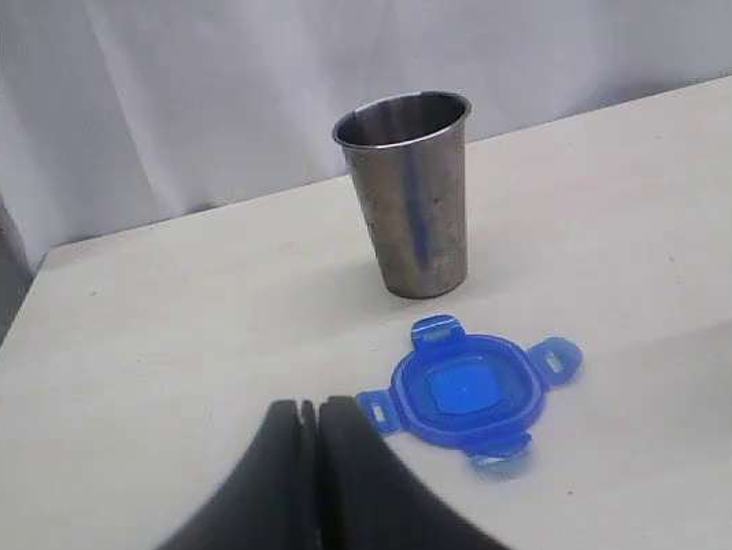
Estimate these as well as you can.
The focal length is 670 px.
Is 13 centimeters more than the distance from the fingertips to the cup? Answer: no
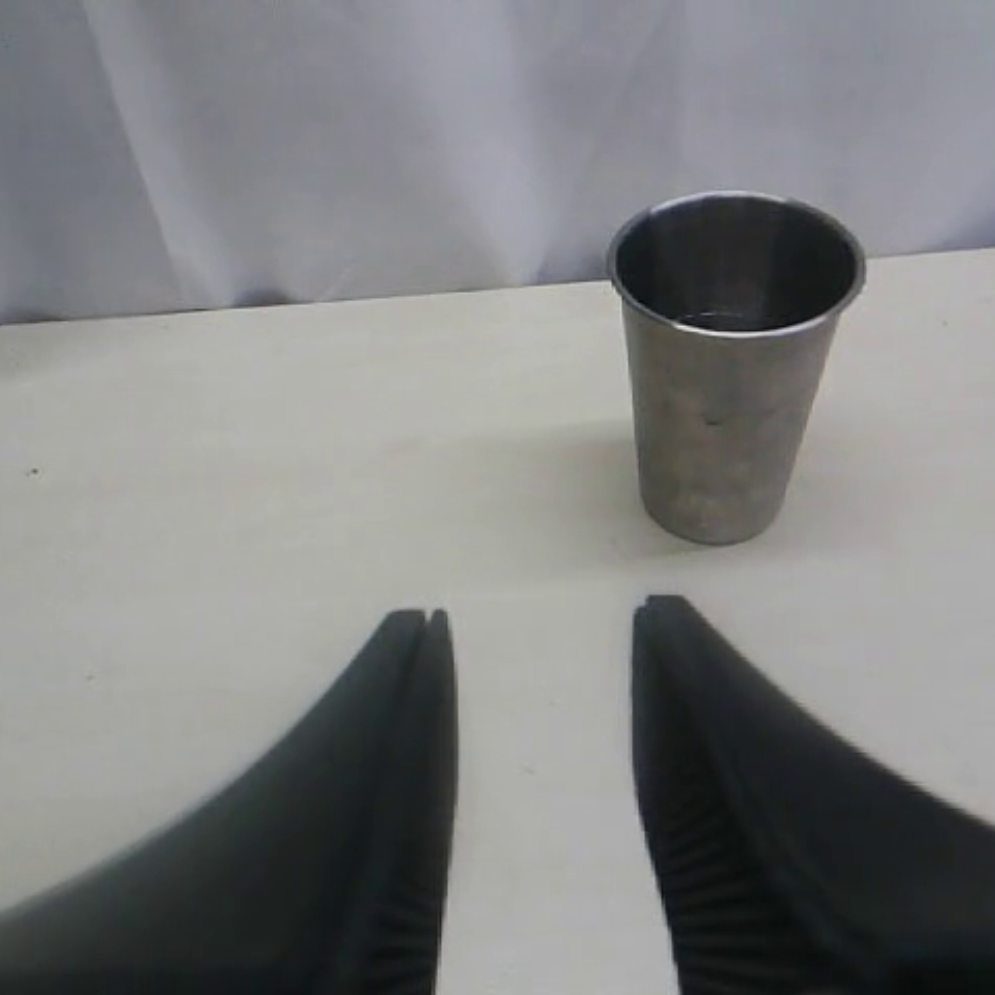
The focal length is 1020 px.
Is 22 centimeters more than the distance from the fingertips to the cup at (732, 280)? Answer: no
